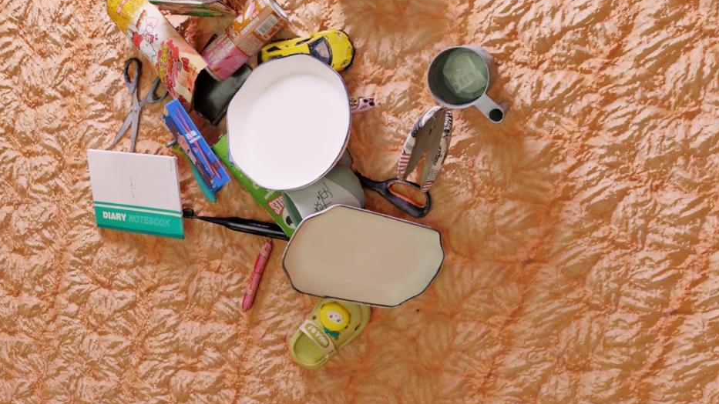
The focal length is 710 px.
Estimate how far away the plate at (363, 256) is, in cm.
106.8
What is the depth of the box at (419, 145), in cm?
101.3
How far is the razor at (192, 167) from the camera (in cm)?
121.5
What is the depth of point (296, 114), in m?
1.03
